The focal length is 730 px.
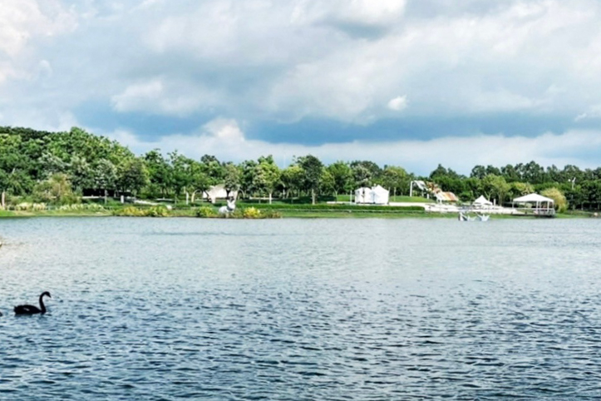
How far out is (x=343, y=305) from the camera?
30.1 meters

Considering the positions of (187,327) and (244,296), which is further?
(244,296)

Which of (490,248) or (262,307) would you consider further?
(490,248)

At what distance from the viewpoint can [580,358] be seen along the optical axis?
21222mm

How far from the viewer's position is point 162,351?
820 inches

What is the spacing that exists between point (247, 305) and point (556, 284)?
19233mm

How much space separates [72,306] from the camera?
2858 cm

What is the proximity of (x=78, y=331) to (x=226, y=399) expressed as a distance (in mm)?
9156

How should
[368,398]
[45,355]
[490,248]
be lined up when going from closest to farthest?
[368,398] → [45,355] → [490,248]

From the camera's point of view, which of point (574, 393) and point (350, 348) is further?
point (350, 348)

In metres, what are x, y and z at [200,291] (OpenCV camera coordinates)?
(-4.64, 4.24, 33.68)

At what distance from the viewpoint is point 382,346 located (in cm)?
2218

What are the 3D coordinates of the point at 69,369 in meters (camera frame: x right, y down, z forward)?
(-5.95, 4.36, 18.51)

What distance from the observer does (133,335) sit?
22949 mm

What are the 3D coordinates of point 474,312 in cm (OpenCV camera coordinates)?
(681, 440, 2903)

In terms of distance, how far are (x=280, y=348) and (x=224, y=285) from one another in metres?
14.8

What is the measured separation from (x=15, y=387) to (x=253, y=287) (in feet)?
63.6

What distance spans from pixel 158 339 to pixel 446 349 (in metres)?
8.78

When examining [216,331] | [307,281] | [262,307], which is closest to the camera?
[216,331]

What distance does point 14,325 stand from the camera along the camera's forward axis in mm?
24201

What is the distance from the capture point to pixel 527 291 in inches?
1437

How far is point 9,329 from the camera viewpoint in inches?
930

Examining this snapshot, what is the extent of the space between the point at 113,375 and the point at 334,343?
726cm
